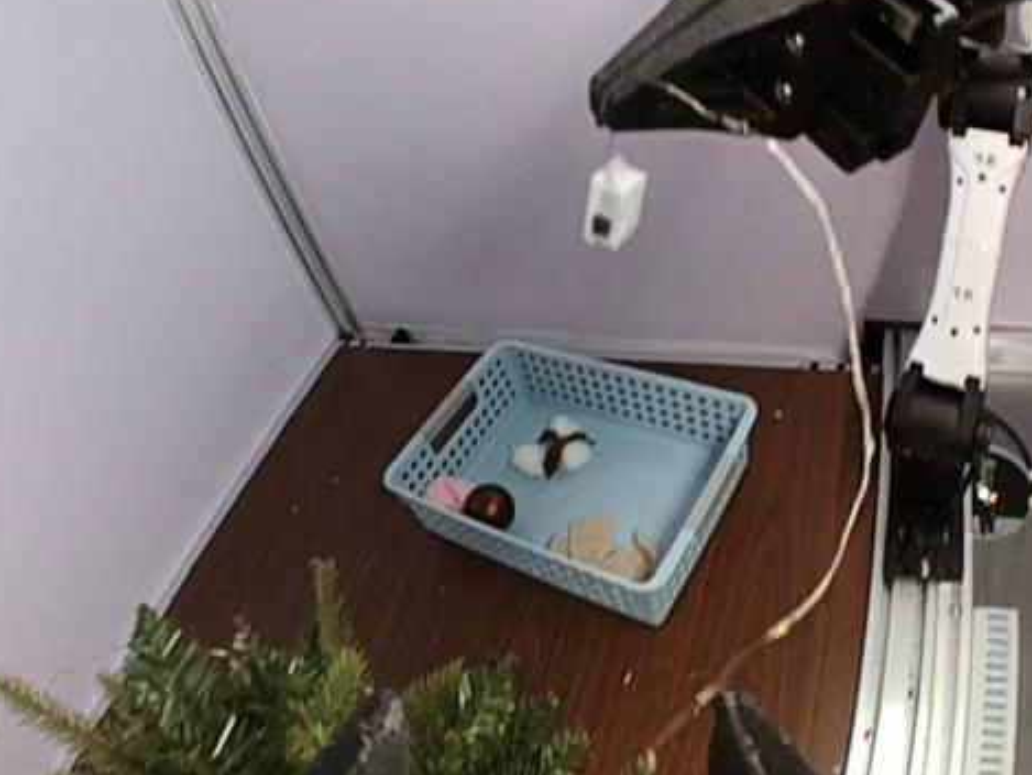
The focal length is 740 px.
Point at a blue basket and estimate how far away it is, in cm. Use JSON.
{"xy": [667, 465], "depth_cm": 70.7}
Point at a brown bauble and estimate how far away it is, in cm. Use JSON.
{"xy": [491, 503], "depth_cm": 67.9}
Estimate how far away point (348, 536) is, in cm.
74.7
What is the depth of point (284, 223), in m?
0.931
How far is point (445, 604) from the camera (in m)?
0.656
